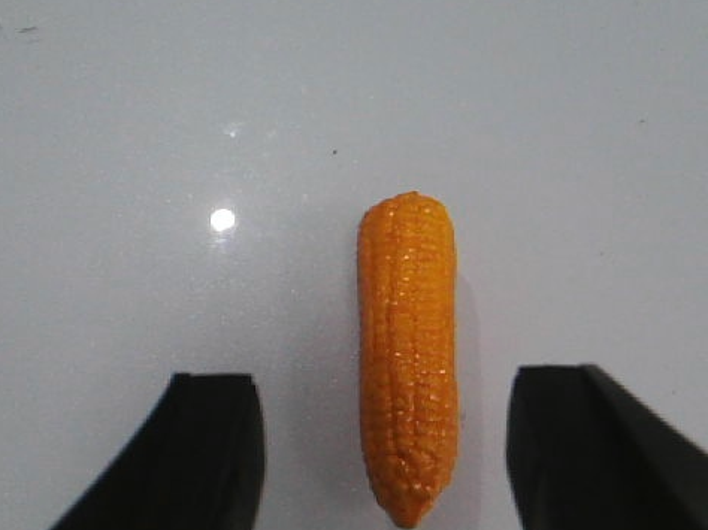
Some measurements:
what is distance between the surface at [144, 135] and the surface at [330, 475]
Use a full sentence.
The surface at [330, 475] lies at a distance from the surface at [144, 135] of about 0.204m.
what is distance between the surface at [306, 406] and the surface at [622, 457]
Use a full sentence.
The surface at [622, 457] lies at a distance from the surface at [306, 406] of about 0.243m.
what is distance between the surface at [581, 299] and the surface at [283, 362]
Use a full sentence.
The surface at [283, 362] lies at a distance from the surface at [581, 299] of about 0.140m.
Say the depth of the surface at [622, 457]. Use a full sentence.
In this image, the depth of the surface at [622, 457] is roughly 0.091m.
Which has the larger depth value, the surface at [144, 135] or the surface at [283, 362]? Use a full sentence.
Of the surface at [144, 135] and the surface at [283, 362], the one with the larger depth is the surface at [144, 135].
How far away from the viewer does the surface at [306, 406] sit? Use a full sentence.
The estimated depth of the surface at [306, 406] from the camera is 0.325m.
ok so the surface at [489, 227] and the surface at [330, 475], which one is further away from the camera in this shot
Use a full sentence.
Looking at the surface at [489, 227] and the surface at [330, 475], the one further back is the surface at [489, 227].
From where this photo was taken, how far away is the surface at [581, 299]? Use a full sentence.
The estimated depth of the surface at [581, 299] from the camera is 0.341m.
